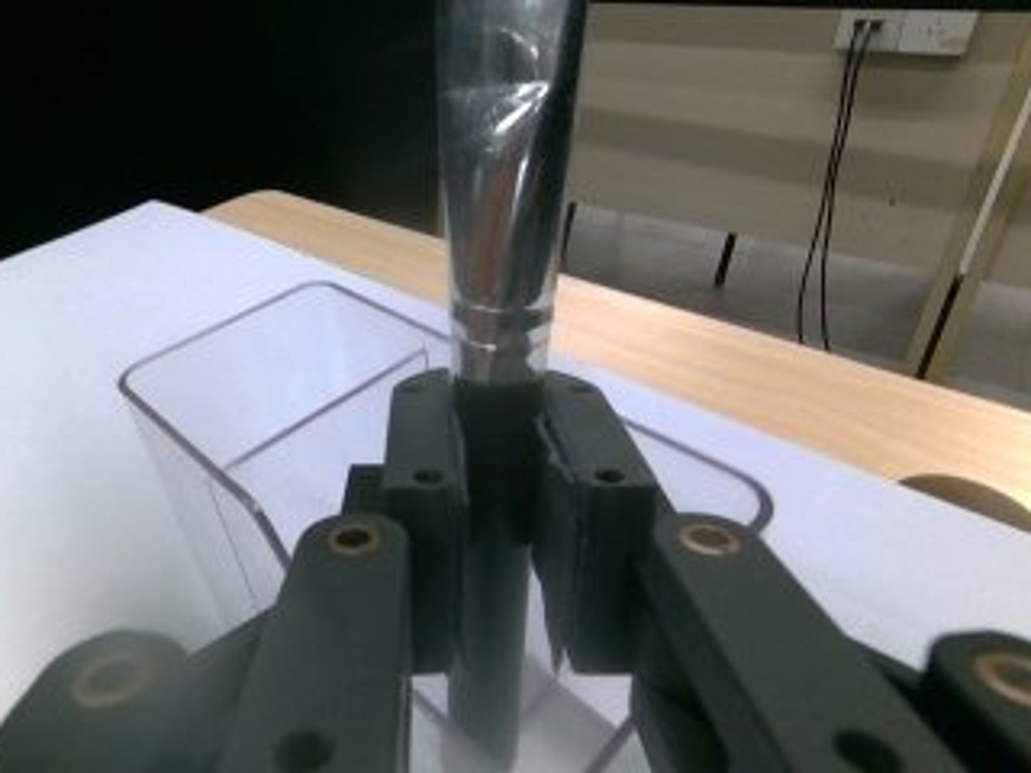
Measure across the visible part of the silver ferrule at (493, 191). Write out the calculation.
Real size ~ 1.2 cm
Opposite edges: (443, 191), (562, 191)
Size in pixels = 562 - 443 = 119 px
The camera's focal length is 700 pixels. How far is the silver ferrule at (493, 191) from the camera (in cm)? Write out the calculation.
Distance from the camera = focal length * real size / size in pixels = 700 * 1.2 / 119 = 7.1 cm
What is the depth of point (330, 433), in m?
0.153
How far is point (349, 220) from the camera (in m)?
0.533
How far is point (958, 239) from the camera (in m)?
1.095
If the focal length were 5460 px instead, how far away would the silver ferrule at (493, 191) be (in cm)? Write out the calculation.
Distance from the camera = focal length * real size / size in pixels = 5460 * 1.2 / 119 = 55.1 cm
